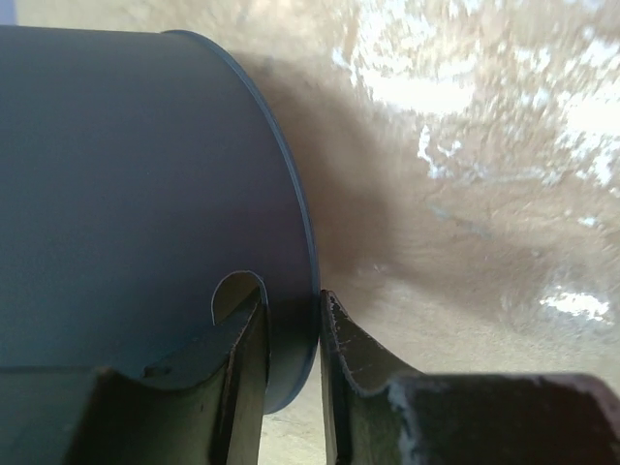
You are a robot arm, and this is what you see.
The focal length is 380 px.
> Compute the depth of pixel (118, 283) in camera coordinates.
About 4.2 inches.
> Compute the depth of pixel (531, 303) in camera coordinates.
About 6.1 inches.
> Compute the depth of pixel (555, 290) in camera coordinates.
About 5.9 inches.
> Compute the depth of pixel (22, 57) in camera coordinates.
About 4.4 inches.
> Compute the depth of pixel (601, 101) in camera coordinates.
About 5.1 inches.
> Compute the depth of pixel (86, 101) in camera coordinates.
About 4.4 inches.
